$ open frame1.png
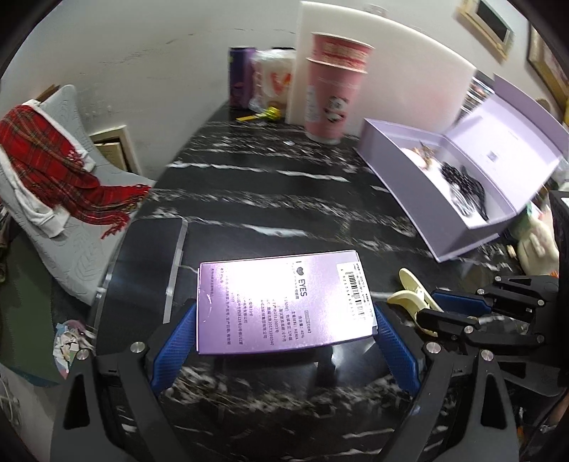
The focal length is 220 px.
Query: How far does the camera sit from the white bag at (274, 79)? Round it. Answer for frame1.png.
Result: From the look of it, the white bag at (274, 79) is 32 cm from the camera.
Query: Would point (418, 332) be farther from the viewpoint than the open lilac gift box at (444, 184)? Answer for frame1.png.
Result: No
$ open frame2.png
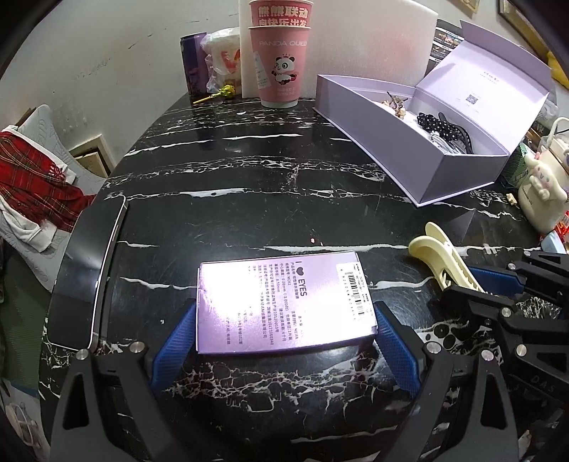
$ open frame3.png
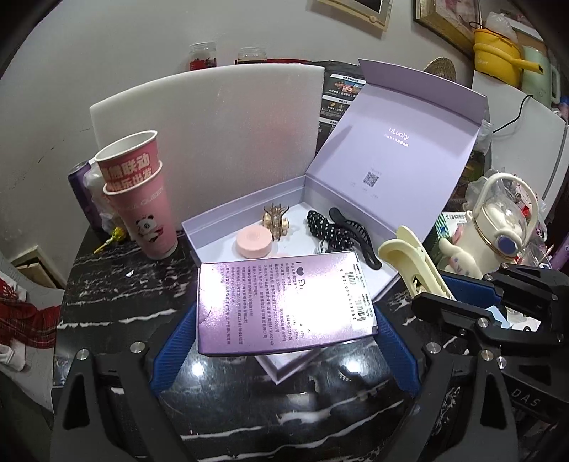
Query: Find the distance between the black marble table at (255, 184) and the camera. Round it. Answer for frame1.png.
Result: The camera is separated from the black marble table at (255, 184) by 24 cm.
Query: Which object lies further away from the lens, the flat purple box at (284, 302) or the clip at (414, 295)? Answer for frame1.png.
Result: When the flat purple box at (284, 302) and the clip at (414, 295) are compared by camera distance, the farther is the clip.
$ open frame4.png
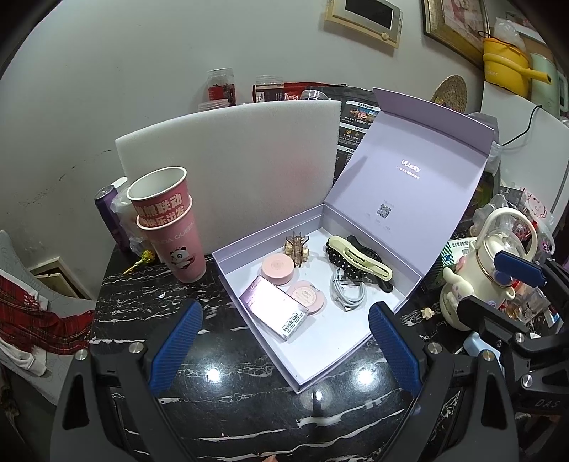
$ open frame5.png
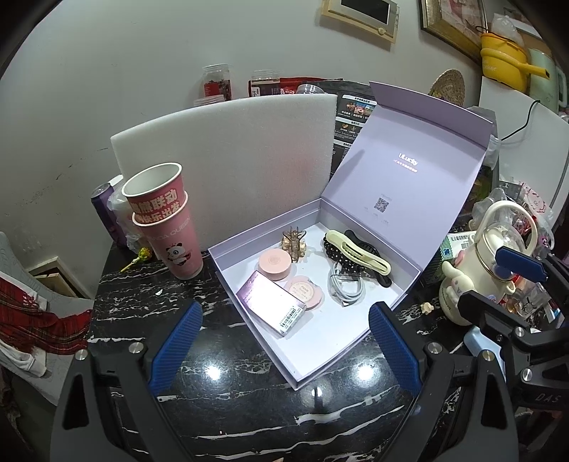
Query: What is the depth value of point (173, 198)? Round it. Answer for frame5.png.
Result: The image puts point (173, 198) at a depth of 24 cm.
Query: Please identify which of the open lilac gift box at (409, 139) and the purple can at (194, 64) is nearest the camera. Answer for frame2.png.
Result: Of the purple can at (194, 64) and the open lilac gift box at (409, 139), the one nearer the lens is the open lilac gift box.
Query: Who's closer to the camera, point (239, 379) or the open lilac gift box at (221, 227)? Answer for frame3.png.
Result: Out of point (239, 379) and the open lilac gift box at (221, 227), closest to the camera is point (239, 379).
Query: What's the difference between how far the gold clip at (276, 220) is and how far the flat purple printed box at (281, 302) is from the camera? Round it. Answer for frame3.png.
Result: With the flat purple printed box at (281, 302) set to zero depth, the gold clip at (276, 220) sits at 21 cm.
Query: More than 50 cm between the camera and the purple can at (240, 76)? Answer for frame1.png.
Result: No
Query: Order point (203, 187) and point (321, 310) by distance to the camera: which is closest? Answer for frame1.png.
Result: Comparing how far point (203, 187) and point (321, 310) are from the camera, the nearer is point (321, 310).
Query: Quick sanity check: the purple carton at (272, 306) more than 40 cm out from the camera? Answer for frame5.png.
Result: No
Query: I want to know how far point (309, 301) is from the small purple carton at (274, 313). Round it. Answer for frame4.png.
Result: The distance separating point (309, 301) and the small purple carton at (274, 313) is roughly 5 cm.
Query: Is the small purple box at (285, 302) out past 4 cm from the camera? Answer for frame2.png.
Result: Yes
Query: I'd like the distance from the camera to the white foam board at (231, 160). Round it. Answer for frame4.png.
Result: Measured from the camera, the white foam board at (231, 160) is 29 cm away.
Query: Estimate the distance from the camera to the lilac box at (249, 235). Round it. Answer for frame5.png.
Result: The z-distance from the camera to the lilac box at (249, 235) is 34 cm.
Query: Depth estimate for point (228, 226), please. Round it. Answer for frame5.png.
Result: The estimated depth of point (228, 226) from the camera is 37 cm.
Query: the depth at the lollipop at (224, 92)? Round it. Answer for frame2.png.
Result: The camera is separated from the lollipop at (224, 92) by 31 cm.
